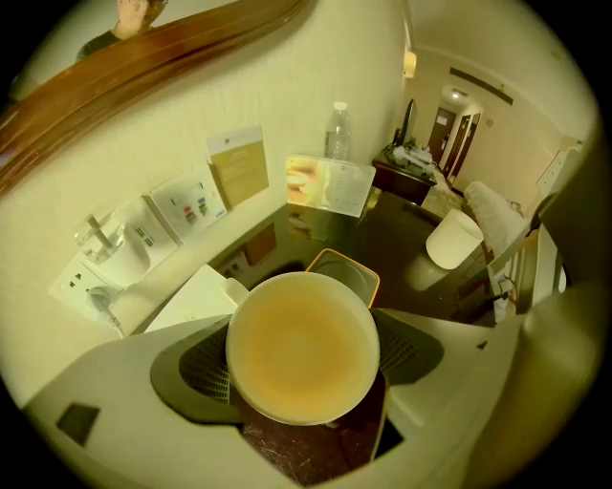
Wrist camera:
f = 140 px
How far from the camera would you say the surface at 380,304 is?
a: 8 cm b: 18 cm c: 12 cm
b
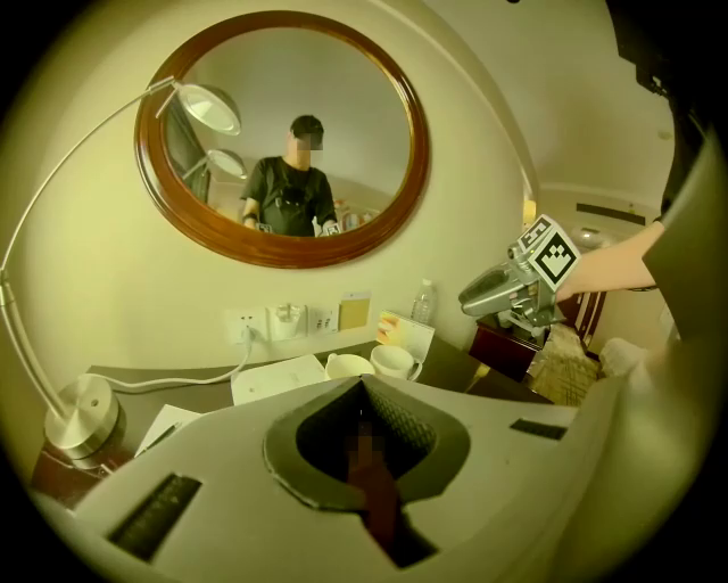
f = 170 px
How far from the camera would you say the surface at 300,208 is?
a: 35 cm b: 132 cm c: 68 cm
a
